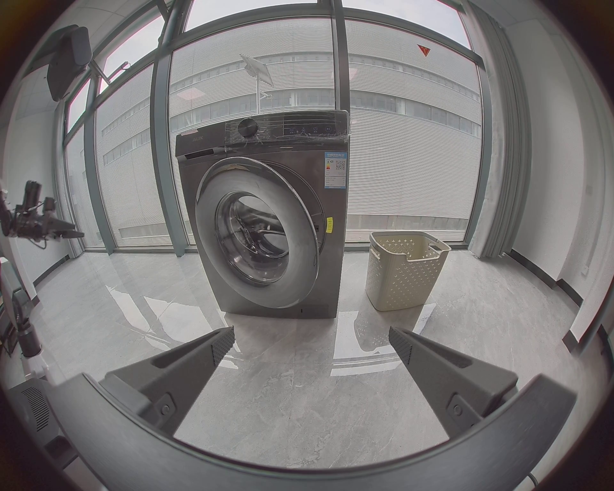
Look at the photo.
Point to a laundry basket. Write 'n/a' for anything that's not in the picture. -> column 404, row 268
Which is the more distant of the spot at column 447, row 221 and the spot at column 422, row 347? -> The spot at column 447, row 221
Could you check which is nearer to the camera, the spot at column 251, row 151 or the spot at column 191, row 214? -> The spot at column 251, row 151
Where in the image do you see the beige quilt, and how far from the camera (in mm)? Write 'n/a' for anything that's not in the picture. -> n/a
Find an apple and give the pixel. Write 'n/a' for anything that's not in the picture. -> n/a
